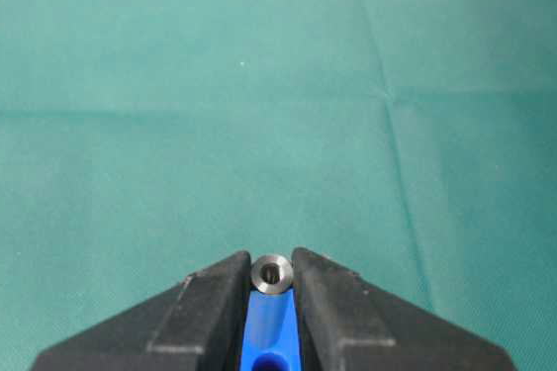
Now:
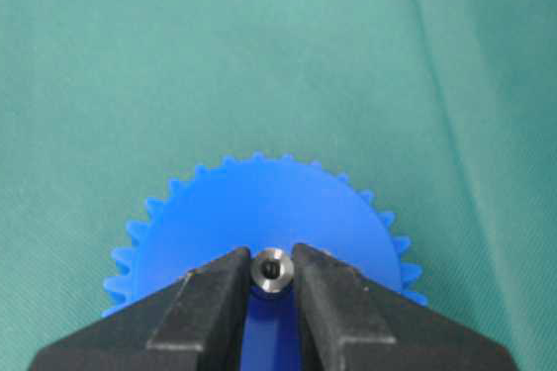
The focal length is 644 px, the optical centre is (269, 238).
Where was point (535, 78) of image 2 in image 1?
[487, 212]
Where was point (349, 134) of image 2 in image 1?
[337, 255]
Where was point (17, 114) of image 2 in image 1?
[78, 233]
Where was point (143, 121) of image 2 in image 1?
[176, 241]
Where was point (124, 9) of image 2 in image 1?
[163, 150]
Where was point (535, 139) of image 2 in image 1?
[485, 263]
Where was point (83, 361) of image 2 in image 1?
on the gripper
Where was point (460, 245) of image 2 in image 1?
hidden
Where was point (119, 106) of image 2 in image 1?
[157, 228]
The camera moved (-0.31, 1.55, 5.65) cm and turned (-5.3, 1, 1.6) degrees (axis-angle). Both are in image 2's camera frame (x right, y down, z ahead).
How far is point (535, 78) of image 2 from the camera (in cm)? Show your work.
Same point in image 1: (487, 212)
Lens distortion: small
With the camera's turn undone = (487, 212) rotated by (5.3, -1, -1.6) degrees = (475, 146)
Disparity in y = 146 − 78 = 68 px
Pixels from centre = 146 − 238 = -92 px
Depth = (focal length × move down − pixels from centre × move ahead) / disparity = (644 × 1.55 − (-92) × 5.65) / 68 = (998.2 − (-519.8)) / 68 = 1518 / 68 = 22.3 cm
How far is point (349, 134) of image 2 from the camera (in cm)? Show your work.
Same point in image 1: (337, 255)
Lens distortion: small
With the camera's turn undone = (337, 255) rotated by (5.3, -1, -1.6) degrees = (325, 194)
Disparity in y = 194 − 134 = 60 px
Pixels from centre = 194 − 238 = -44 px
Depth = (focal length × move down − pixels from centre × move ahead) / disparity = (644 × 1.55 − (-44) × 5.65) / 60 = (998.2 − (-248.6)) / 60 = 1246.8 / 60 = 20.8 cm
